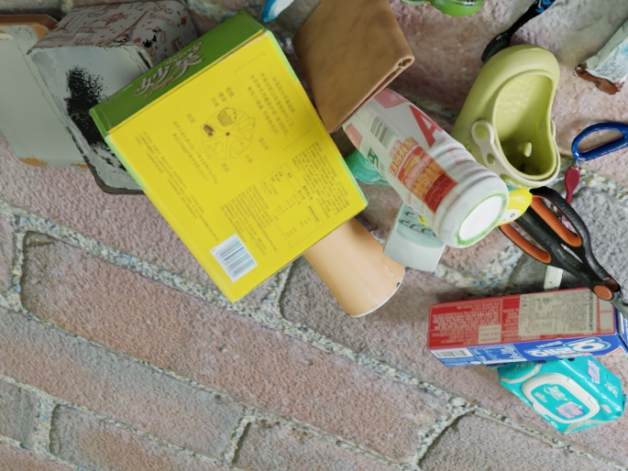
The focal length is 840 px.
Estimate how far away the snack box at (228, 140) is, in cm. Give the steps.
Edges: (165, 59), (298, 258)
Physical size across the line of sight ~ 21.0 cm
Size in pixels = sqrt((298 - 165)**2 + (258 - 59)**2) = 239 px
Distance = focal length * physical size / size in pixels = 840 * 21.0 / 239 = 73.8 cm
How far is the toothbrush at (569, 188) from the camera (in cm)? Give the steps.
Edges: (576, 164), (551, 290)
Physical size across the line of sight ~ 12.6 cm
Size in pixels = sqrt((576 - 551)**2 + (290 - 164)**2) = 128 px
Distance = focal length * physical size / size in pixels = 840 * 12.6 / 128 = 82.7 cm
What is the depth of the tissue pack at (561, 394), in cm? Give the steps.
Edges: (506, 388), (619, 378)
Physical size across the line of sight ~ 12.7 cm
Size in pixels = sqrt((619 - 506)**2 + (388 - 378)**2) = 113 px
Distance = focal length * physical size / size in pixels = 840 * 12.7 / 113 = 94.4 cm
